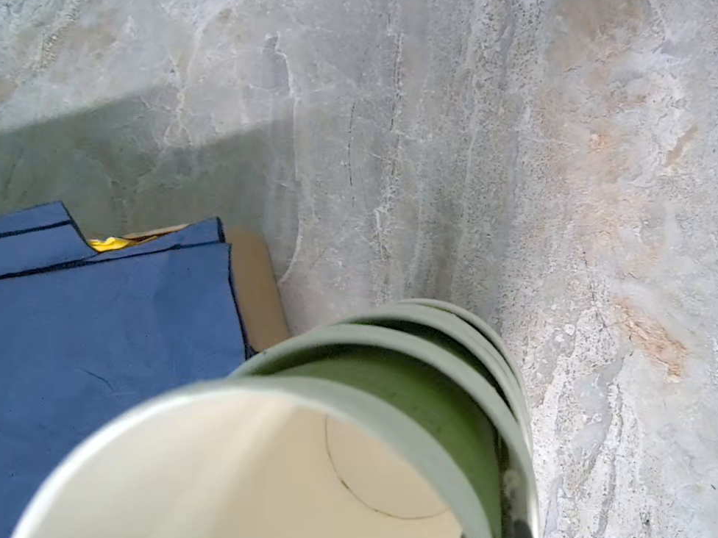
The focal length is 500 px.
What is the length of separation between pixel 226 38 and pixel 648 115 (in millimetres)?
257

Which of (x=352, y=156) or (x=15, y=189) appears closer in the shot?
(x=352, y=156)

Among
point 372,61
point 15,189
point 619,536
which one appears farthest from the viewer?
point 15,189

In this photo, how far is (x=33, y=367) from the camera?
0.919ft

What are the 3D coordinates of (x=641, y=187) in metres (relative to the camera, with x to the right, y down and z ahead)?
(0.165, -0.045, 0.260)

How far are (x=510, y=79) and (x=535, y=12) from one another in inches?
1.66

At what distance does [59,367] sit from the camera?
28.0 centimetres

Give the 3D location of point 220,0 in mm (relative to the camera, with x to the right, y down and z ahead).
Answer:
(-78, -153, 333)

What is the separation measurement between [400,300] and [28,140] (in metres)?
0.24

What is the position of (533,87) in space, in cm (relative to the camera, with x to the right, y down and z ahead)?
(10.4, -10.2, 28.0)

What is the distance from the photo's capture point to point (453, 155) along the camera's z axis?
291 millimetres

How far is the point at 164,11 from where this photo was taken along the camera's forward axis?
34.2 cm

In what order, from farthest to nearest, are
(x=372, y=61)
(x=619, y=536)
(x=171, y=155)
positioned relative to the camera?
1. (x=171, y=155)
2. (x=372, y=61)
3. (x=619, y=536)

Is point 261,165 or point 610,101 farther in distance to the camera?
point 261,165

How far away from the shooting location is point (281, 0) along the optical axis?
1.061 ft

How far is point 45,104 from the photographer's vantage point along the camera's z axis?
357 mm

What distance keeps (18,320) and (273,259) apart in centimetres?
11.2

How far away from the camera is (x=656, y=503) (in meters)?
0.25

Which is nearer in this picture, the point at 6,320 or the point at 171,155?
the point at 6,320

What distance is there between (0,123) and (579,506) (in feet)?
1.31

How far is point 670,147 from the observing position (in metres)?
0.26

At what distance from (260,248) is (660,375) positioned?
0.788 feet

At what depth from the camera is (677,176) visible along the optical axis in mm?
255
